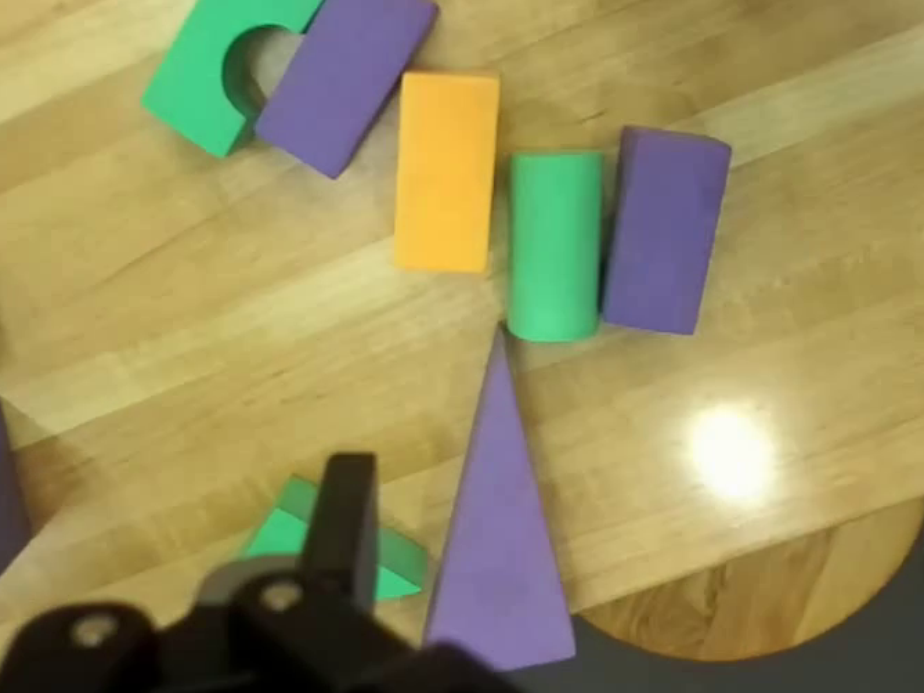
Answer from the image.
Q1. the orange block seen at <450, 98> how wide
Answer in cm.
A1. 3.6 cm

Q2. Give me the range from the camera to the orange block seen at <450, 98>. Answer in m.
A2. It's about 0.379 m away.

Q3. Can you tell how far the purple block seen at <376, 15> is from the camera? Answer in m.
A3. The camera is 0.375 m from the purple block seen at <376, 15>.

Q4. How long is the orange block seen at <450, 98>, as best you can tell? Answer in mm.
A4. I'd guess 73 mm.

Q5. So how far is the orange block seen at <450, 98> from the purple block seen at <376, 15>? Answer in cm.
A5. About 4.0 cm.

